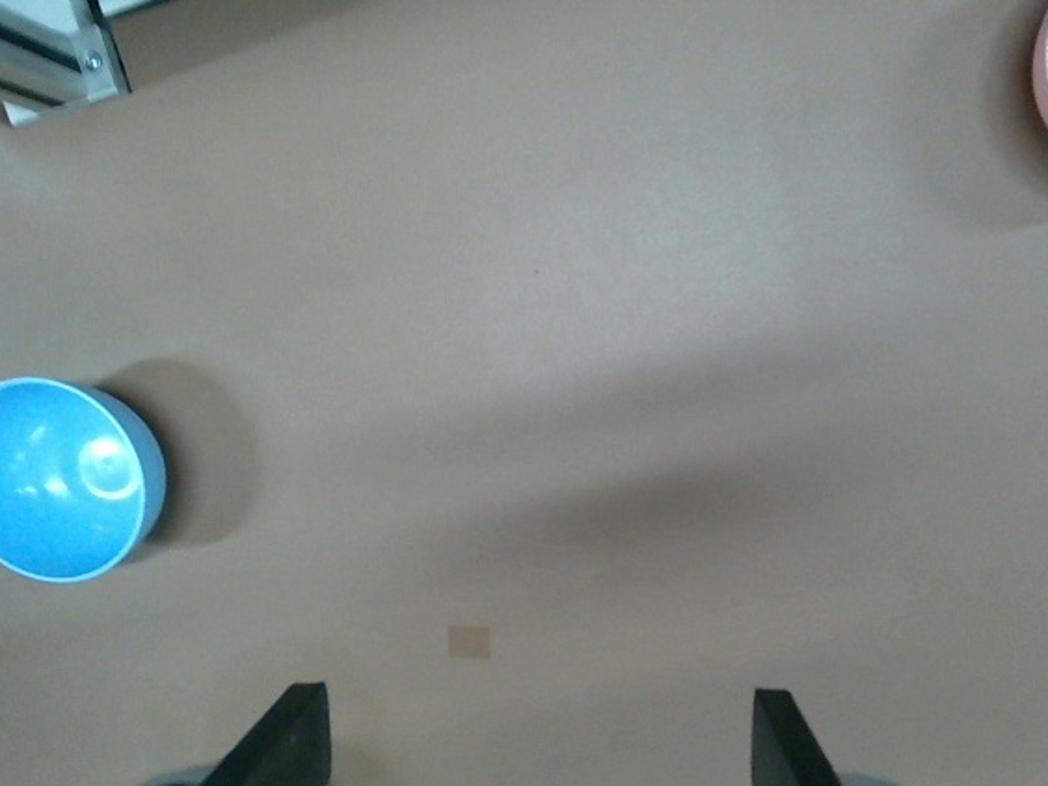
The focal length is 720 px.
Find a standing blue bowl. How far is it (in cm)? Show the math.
Pixel: (64, 479)
Edge pixels: (80, 388), (80, 580)
Size in pixels = 580 - 388 = 192 px
Actual size ≈ 12.9 cm
Depth = focal length · actual size / size in pixels = 720 · 12.9 / 192 = 48.4 cm
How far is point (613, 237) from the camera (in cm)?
46.2
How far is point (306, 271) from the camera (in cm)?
48.3
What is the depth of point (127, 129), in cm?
47.9
